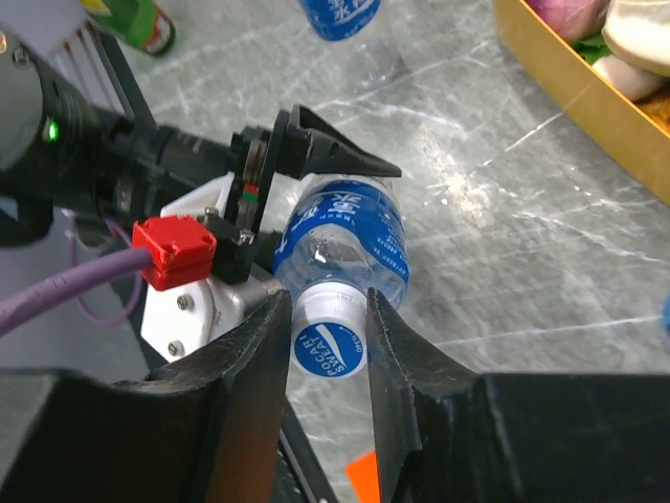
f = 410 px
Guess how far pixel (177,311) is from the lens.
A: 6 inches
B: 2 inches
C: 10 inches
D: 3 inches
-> A
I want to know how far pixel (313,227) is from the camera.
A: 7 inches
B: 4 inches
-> A
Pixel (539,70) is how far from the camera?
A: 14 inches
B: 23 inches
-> A
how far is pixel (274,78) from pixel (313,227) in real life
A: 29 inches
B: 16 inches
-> B
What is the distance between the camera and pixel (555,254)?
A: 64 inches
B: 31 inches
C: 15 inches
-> C
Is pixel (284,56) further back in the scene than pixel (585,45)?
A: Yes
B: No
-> A
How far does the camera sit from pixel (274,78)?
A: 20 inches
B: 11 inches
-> A
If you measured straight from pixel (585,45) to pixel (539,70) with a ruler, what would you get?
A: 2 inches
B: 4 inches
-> A
